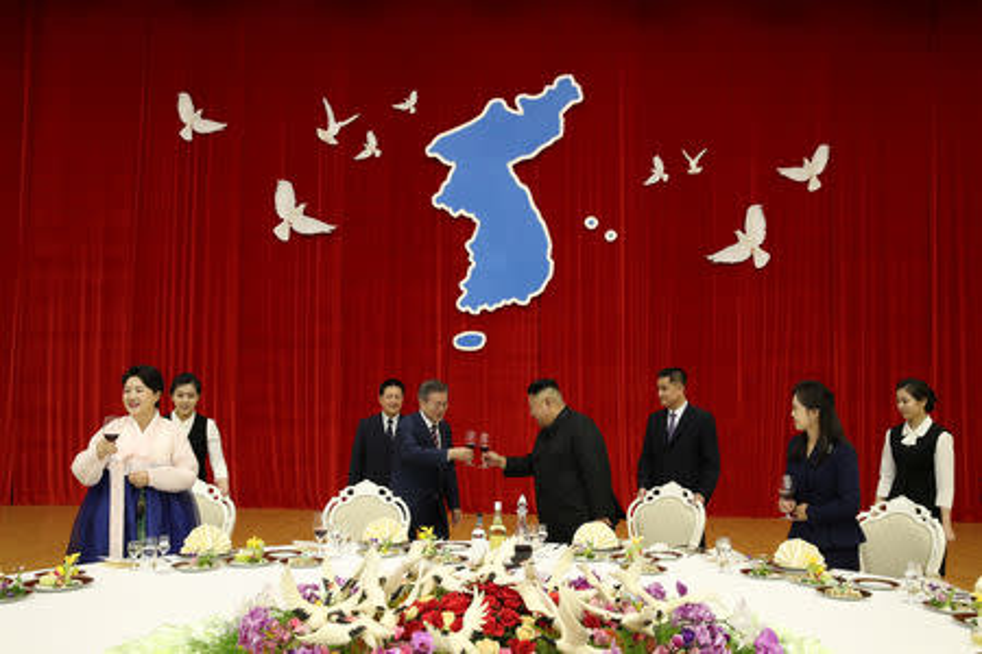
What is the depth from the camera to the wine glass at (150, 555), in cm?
260.4
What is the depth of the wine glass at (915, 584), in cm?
231.1
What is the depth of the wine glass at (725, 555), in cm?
274.6
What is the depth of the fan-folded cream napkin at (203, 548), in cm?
277.5
